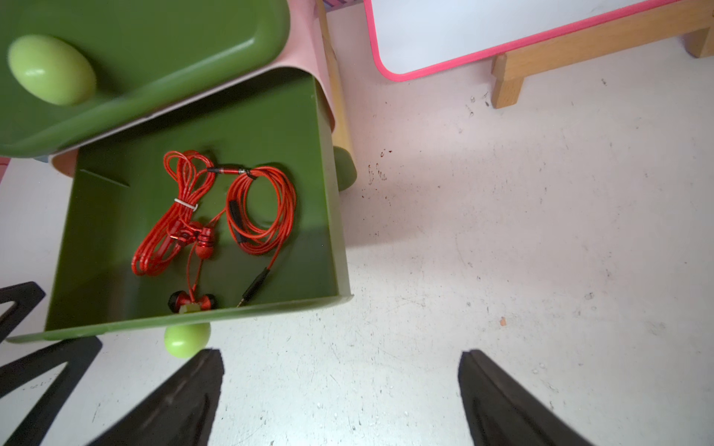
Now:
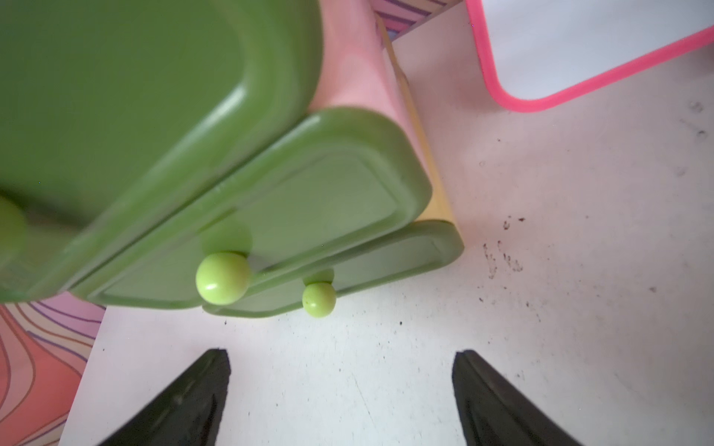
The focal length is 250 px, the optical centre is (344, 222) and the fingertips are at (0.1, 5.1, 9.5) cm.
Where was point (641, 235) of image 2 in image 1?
[440, 161]
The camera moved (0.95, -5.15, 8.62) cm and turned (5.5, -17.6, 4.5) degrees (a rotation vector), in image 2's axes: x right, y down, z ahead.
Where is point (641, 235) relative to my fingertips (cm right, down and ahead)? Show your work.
In image 1: (440, 161)
Lens distortion: small
Without the rotation = (440, 161) rotated by (-5.5, 17.6, -4.5) degrees = (534, 165)
Parallax in x = 534 − 641 = -107 px
Pixels from centre = 534 − 344 = 190 px
Depth = (focal length × move right − pixels from centre × move ahead) / parallax = (250 × 0.95 − 190 × 8.62) / (-107) = (237.5 − 1637.8) / (-107) = -1400.3 / (-107) = 13.1 cm
Right of the camera = (x − centre x) × depth / focal length = (641 − 344) × 13.1 / 250 = 15.6 cm
Down from the camera = (y − centre y) × depth / focal length = (235 − 222) × 13.1 / 250 = 0.7 cm
From the fingertips = (right, down, depth) − fingertips = (15.6, 0.7, 13.1) − (0.1, 5.1, 9.5) = (15.5, -4.4, 3.6) cm
Between the fingers? no
